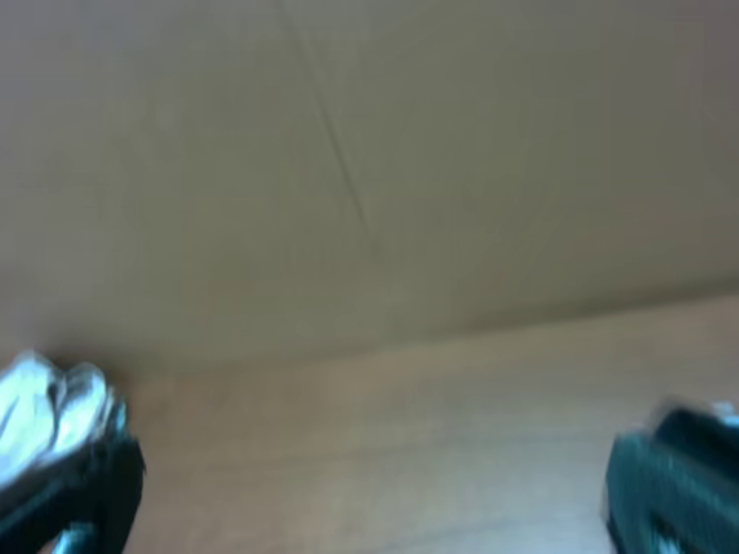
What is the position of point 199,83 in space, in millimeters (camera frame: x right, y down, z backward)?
(-158, -180, -463)

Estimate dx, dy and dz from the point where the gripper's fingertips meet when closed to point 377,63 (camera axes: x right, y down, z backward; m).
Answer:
(0.007, -0.225, -0.349)

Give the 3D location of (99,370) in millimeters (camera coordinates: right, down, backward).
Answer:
(-461, 159, -853)

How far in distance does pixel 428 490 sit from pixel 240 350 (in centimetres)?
36.6

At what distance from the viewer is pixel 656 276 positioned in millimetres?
636

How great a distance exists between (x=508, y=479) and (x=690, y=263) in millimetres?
351

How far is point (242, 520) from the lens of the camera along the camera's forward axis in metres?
0.626

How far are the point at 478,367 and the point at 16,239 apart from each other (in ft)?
2.024

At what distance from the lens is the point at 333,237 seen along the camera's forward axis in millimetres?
603

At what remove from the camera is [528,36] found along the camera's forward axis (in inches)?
16.63

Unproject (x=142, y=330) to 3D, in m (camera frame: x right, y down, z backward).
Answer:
(-0.343, 0.080, -0.757)

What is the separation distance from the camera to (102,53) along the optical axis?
17.54 inches

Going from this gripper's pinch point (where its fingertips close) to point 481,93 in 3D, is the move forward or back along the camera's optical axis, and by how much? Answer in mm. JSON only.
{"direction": "forward", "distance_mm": 366}

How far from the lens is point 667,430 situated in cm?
52.3

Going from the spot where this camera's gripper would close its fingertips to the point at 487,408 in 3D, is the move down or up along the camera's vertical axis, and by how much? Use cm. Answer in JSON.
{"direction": "down", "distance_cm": 13.2}

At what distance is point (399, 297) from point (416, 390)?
0.422 feet

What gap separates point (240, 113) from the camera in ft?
1.590

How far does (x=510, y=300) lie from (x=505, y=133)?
261 millimetres

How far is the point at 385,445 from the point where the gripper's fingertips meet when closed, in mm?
574

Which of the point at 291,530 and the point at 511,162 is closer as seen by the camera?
the point at 511,162

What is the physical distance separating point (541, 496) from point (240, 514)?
0.368 meters

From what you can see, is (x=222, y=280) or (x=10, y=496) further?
(x=222, y=280)

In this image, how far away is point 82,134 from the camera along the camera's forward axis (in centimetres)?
50.8

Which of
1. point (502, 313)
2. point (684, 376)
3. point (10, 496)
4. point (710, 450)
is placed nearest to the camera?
point (10, 496)

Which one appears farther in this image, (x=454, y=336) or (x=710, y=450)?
(x=454, y=336)

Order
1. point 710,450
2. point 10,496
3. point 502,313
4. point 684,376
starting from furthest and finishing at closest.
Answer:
point 502,313 > point 684,376 > point 710,450 > point 10,496

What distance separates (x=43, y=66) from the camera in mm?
458
